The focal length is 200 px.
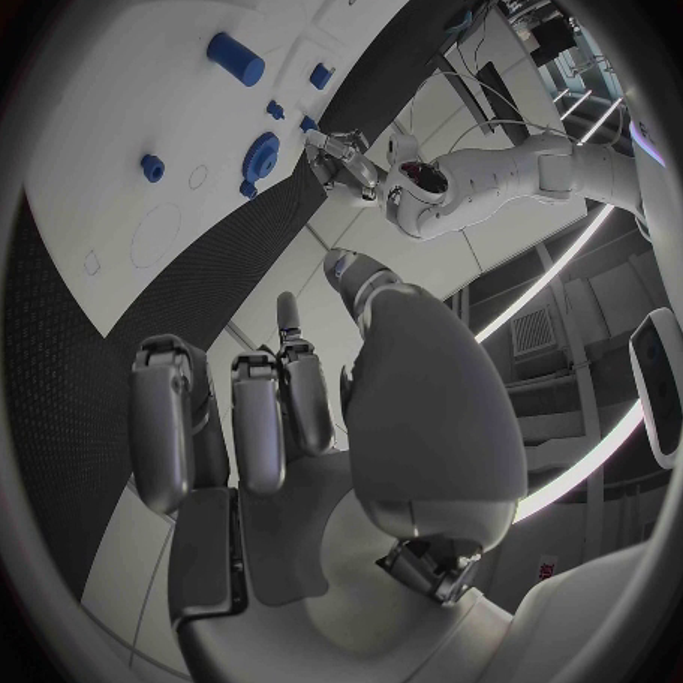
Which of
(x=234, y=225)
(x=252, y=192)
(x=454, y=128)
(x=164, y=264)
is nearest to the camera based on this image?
(x=164, y=264)

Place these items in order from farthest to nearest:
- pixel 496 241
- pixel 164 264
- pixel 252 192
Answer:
pixel 496 241 → pixel 252 192 → pixel 164 264

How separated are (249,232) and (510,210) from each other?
1.732 m

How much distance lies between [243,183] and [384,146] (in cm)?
136.1

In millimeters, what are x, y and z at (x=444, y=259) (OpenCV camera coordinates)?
(764, -485, 1345)

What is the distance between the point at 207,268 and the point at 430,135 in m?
1.494

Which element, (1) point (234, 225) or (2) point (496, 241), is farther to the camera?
(2) point (496, 241)

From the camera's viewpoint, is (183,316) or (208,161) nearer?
(208,161)

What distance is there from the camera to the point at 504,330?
7.025 feet

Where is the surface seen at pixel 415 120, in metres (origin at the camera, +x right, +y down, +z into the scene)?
(0.496, -1.182, 0.984)

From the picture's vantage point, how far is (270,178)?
1.000 feet

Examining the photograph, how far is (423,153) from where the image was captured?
3.547 feet

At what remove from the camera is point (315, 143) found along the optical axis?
0.832 ft

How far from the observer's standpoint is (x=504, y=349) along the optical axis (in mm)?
2179

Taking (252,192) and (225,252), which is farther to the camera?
(225,252)

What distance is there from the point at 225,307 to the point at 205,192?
52.2cm

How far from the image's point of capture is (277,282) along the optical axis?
124.3cm

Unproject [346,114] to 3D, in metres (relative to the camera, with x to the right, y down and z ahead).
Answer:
(0.013, -0.446, 0.375)

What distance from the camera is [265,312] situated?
3.982ft

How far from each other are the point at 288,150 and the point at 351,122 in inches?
12.33

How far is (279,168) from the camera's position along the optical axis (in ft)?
1.006

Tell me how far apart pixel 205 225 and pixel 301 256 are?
106.4 centimetres

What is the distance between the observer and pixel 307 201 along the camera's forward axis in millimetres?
711
